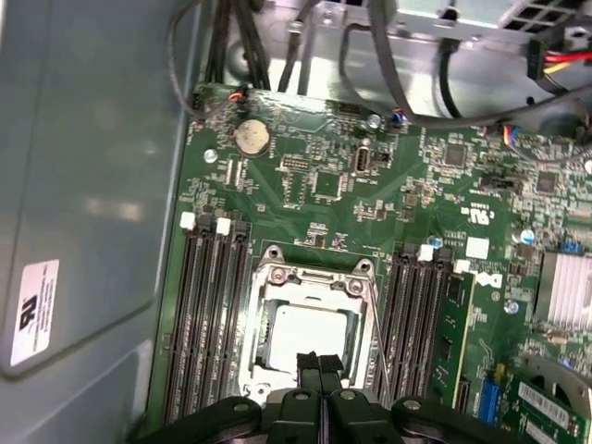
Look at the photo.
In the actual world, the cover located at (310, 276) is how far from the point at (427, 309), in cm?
Approximately 7.3 centimeters.

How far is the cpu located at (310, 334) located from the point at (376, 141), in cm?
I'd say 12.2 centimeters.

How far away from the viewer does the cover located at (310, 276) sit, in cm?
Around 21.5 centimeters.

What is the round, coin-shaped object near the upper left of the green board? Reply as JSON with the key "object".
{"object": "coin cell battery"}

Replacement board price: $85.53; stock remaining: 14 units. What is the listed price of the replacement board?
$85.53

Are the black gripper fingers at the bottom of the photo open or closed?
The gripper fingers are closed together.

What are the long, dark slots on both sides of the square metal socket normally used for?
They are used to hold memory (RAM) modules.

